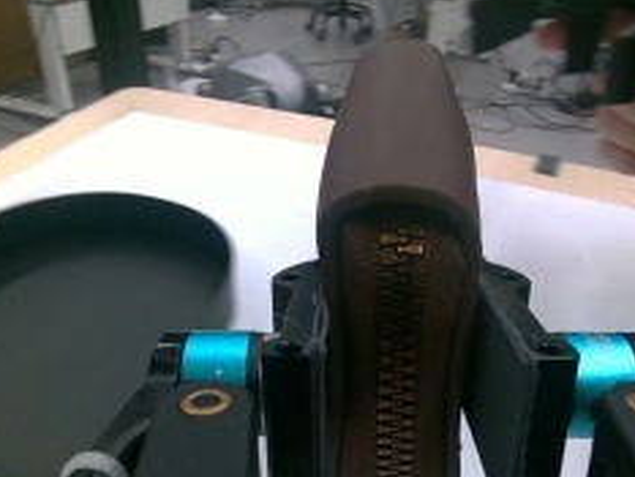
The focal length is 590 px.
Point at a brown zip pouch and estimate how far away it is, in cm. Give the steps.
Location: (396, 224)
Edge pixels: (326, 285), (476, 281)
Apparent size = √((476 - 326)² + (285 - 281)²) = 150 px
Actual size ≈ 2.1 cm
Depth = focal length · actual size / apparent size = 590 · 2.1 / 150 = 8.3 cm
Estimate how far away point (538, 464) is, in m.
0.077
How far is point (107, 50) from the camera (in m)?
1.228
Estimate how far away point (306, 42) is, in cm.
315.5
